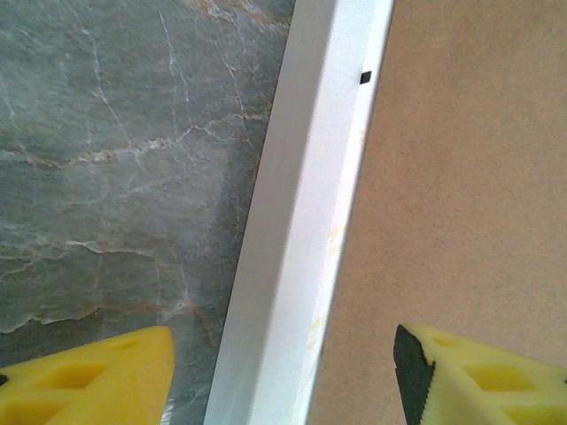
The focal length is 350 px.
Along the viewing direction, how far away is pixel <42, 117>?
88 millimeters

Say how far pixel <141, 235> is from pixel <239, 181>.
39 millimeters

Estimate the camera's range to pixel <128, 213>.
103 millimeters

Please determine whether pixel <46, 37> is closer to the camera than pixel <183, 133>.
Yes

What's the depth of pixel <141, 235> in this frame?
106 millimeters

Tell me the distance from the viewpoint to pixel <239, 181>.
126 millimeters

